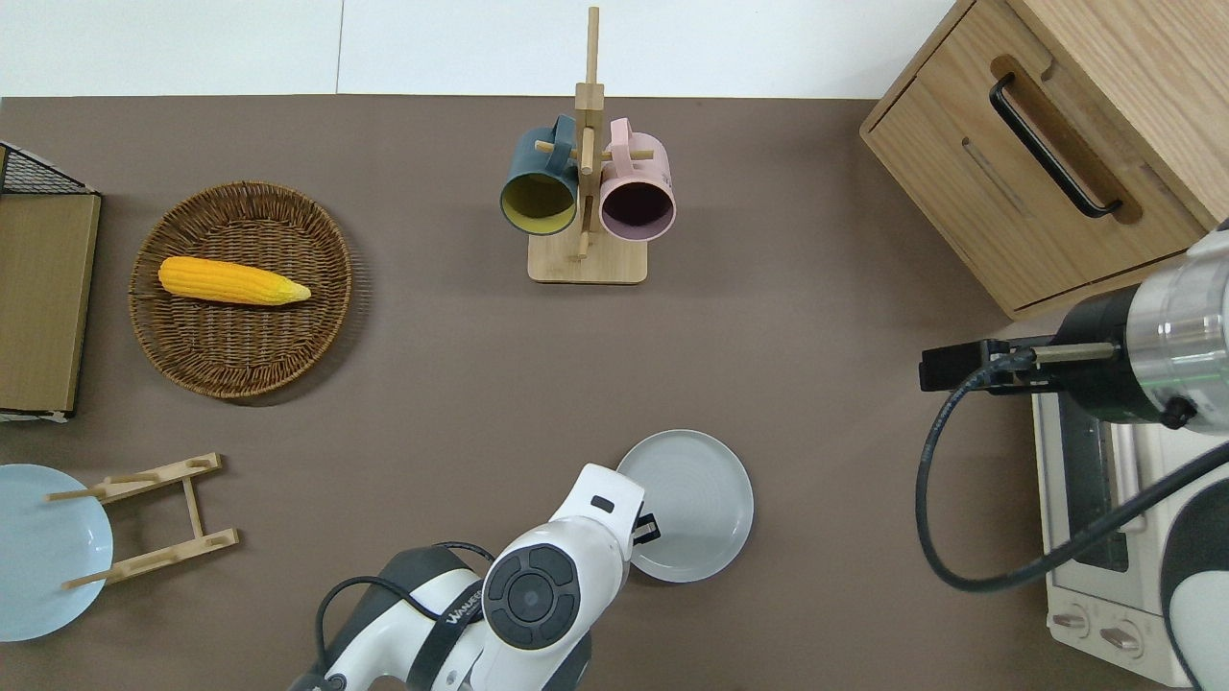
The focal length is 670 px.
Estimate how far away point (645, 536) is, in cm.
72.6
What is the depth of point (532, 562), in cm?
47.4
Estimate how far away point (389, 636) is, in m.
0.502
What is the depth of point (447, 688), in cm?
49.8
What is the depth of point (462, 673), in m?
0.496
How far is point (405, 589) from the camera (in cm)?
52.0
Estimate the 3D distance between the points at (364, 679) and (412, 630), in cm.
4.5
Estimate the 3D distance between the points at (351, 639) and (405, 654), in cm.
4.3
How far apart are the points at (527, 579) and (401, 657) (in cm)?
13.1
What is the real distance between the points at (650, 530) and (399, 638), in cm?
29.4
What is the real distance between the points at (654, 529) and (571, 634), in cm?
25.9
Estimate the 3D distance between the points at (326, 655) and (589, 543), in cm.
20.2
